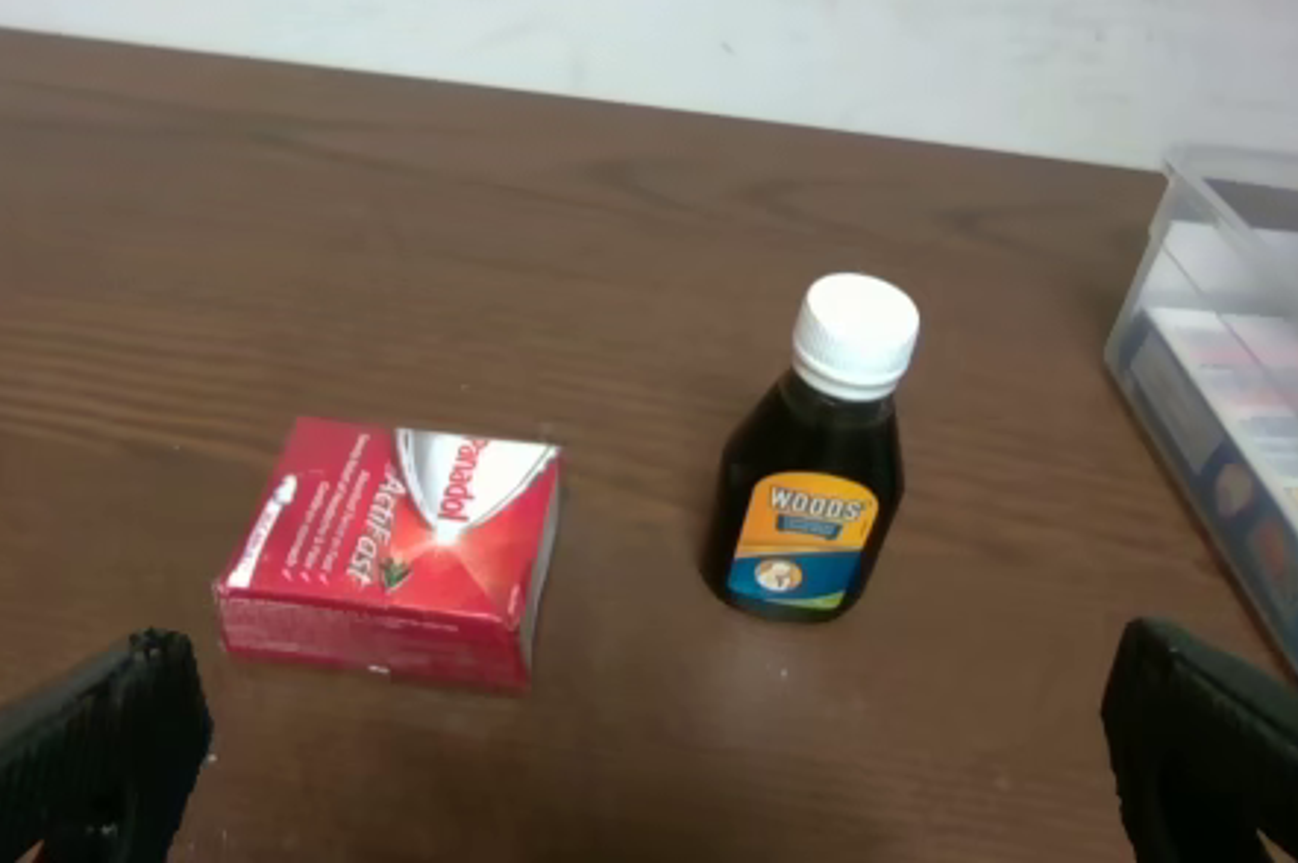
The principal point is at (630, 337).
In the camera's frame, with x right, y down, z forward, what is the (x, y, z) position of the dark bottle in mm?

(50, 31, 258)

